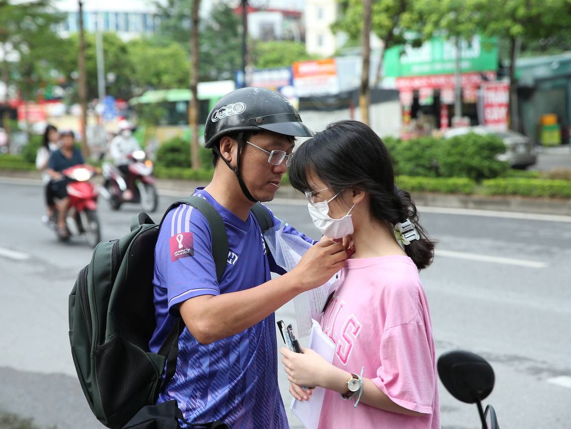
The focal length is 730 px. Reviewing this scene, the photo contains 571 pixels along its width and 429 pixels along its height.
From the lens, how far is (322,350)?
5.99ft

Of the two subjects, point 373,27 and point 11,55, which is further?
point 11,55

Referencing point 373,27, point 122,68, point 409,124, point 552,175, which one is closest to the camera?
point 552,175

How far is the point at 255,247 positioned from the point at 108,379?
533mm

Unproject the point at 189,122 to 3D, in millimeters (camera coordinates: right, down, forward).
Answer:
(-4942, -4710, 37297)

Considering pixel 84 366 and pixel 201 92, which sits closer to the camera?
pixel 84 366

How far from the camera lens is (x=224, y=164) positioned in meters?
2.02

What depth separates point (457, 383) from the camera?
2026 millimetres

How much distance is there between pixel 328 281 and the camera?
1950 millimetres

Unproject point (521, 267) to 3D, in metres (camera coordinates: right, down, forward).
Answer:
(2.49, 0.56, 7.75)

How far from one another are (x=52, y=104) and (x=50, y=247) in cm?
4903

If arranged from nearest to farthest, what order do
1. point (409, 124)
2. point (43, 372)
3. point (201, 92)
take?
point (43, 372) → point (409, 124) → point (201, 92)

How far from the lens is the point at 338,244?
1.79m

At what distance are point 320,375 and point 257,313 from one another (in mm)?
212

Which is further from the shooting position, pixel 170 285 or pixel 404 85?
pixel 404 85

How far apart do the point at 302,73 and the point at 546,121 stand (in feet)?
34.4

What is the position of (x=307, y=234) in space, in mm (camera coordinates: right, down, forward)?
(296, 276, 10014)

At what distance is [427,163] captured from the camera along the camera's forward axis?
14691 mm

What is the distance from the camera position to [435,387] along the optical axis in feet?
5.94

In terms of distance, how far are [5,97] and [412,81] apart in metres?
17.2

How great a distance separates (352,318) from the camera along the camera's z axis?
5.88 ft

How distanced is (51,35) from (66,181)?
61.3 feet

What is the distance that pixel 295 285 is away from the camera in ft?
5.67
